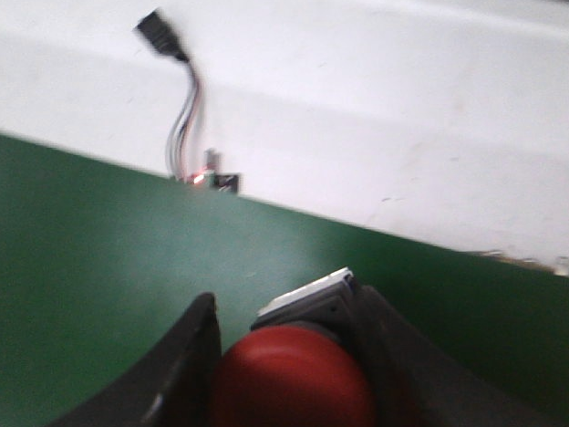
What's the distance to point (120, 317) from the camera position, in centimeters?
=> The camera is 23.5 centimeters from point (120, 317).
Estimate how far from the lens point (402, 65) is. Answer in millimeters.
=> Depth: 298 millimeters.
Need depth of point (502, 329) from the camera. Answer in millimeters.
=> About 208 millimeters.
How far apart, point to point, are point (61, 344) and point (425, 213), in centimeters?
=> Looks like 22.1 centimeters.
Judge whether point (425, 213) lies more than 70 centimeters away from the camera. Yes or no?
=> no
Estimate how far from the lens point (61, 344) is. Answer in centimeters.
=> 23.8 centimeters or so.
